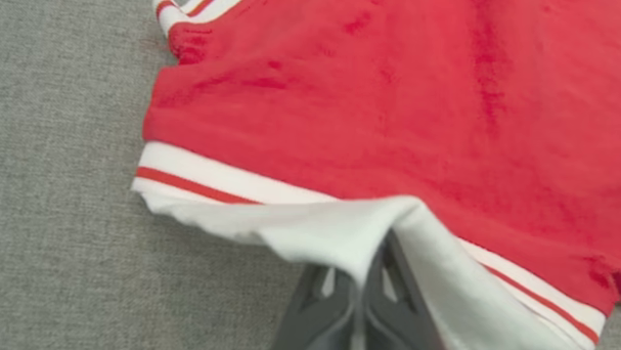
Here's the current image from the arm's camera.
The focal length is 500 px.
Checking point column 161, row 2 against point column 328, row 336, the farther from the camera turns out to be point column 161, row 2.
Checking point column 427, row 189 against point column 314, row 310, the one with less depth is point column 314, row 310.
From the look of it, point column 574, row 256 is 16.8 centimetres from the camera.
The additional distance from the camera to point column 137, row 96, beyond point column 176, row 266, is 2.9 centimetres.
The distance of point column 314, row 310 from point column 574, row 256 is about 12.9 centimetres.
